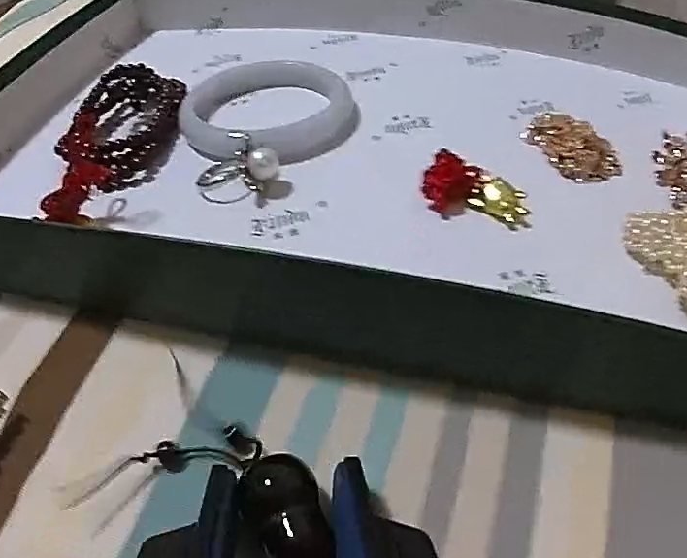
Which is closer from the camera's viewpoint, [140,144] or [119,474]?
[119,474]

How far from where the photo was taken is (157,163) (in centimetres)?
21.7

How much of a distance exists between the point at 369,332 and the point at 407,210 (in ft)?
0.217

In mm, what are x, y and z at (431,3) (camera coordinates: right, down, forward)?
(46, -138, 274)

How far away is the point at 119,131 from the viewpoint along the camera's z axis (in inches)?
8.68

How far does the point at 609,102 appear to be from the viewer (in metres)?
0.243

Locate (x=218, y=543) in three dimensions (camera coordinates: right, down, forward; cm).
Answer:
(-1.9, 4.1, 8.4)

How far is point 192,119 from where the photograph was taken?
0.218 m

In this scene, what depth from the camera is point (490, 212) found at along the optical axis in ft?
0.616

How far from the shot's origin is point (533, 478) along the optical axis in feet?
0.415

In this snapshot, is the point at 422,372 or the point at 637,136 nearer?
the point at 422,372

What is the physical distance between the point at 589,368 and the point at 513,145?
0.382 feet

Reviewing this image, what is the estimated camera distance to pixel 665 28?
244 mm

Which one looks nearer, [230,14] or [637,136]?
[637,136]

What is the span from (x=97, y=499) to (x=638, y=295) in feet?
0.522

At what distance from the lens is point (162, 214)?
0.636 feet

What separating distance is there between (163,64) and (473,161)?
16.8 centimetres

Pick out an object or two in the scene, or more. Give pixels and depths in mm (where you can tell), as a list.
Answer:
- striped bed cover (588, 487): 124 mm
- dark red bead bracelet (117, 134)
- dark gourd pendant (287, 522): 105 mm
- green tray (397, 344): 137 mm
- pale jade bangle (266, 108)
